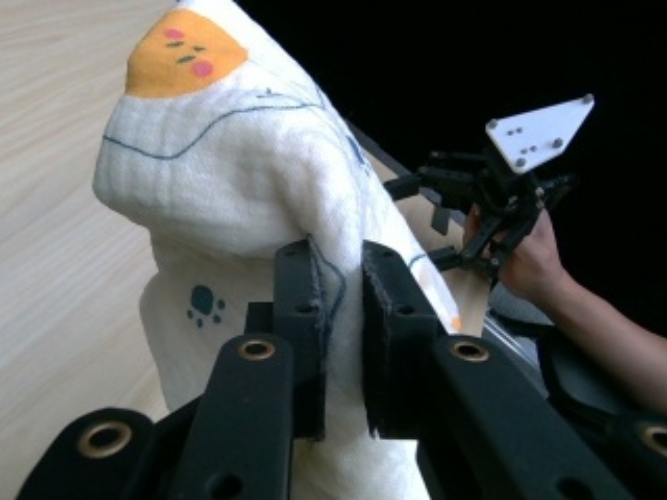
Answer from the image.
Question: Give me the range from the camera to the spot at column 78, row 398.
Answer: 9.5 inches

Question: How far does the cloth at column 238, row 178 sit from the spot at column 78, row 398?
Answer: 8.2 inches

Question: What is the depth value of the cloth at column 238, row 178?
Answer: 4.2 inches

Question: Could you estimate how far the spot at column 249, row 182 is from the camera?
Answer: 4.2 inches

